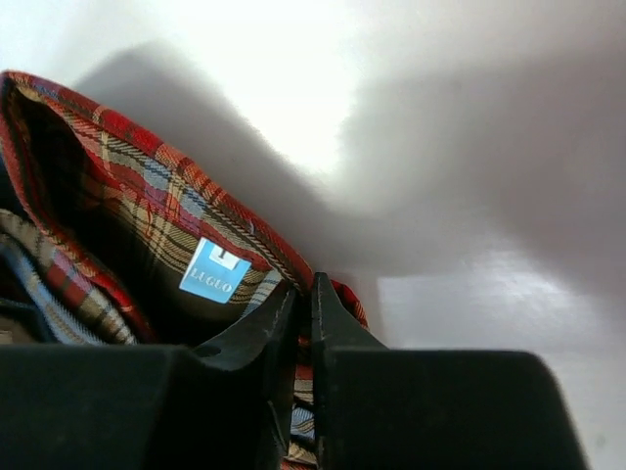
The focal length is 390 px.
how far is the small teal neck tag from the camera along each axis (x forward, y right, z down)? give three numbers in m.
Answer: (0.149, -0.042, 0.016)
